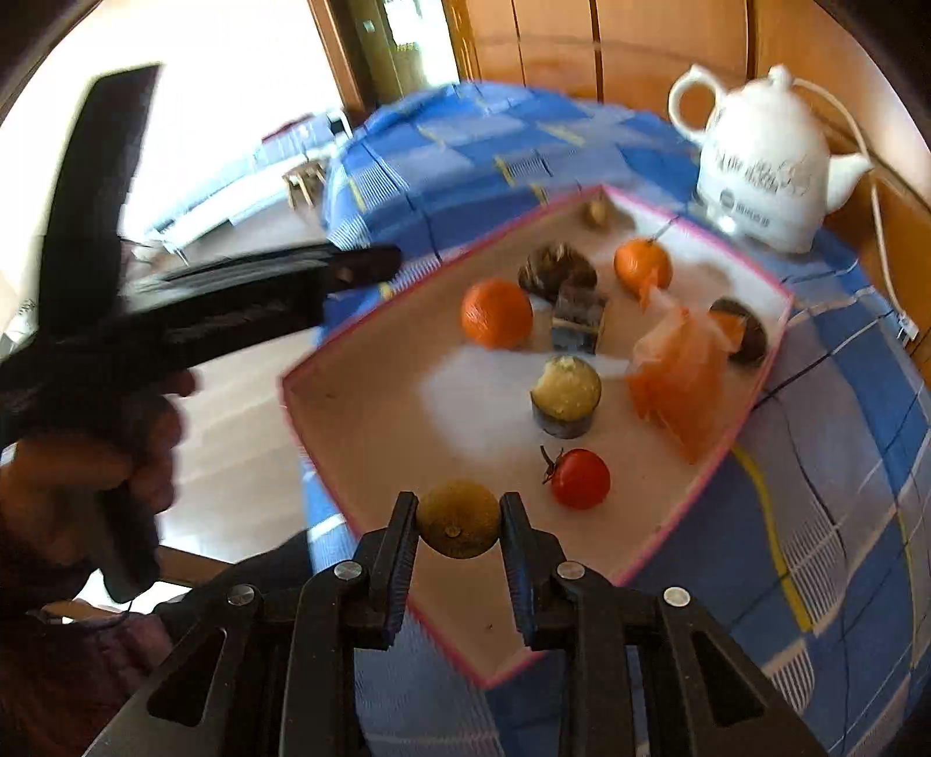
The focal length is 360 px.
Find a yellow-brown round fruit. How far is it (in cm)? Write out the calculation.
Location: (457, 516)
Opposite edges: (416, 519), (500, 519)
Span in the image = 500 - 416 = 84 px
Physical span ≈ 2.6 cm
Depth = focal length * physical span / span in the image = 360 * 2.6 / 84 = 11.1 cm
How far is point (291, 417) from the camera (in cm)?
18.6
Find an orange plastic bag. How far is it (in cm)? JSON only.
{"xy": [680, 358], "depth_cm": 13.1}
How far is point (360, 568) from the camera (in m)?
0.078
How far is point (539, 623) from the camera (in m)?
0.066
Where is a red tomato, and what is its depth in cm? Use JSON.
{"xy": [580, 477], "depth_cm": 13.7}
